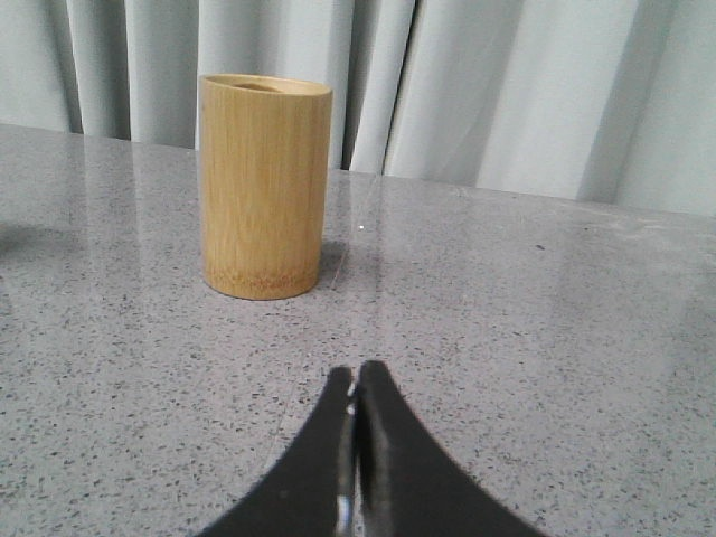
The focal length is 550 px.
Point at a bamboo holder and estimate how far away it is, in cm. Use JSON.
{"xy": [264, 123], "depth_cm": 30.2}
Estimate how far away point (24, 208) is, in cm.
45.3
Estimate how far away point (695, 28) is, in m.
0.602
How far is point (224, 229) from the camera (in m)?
0.330
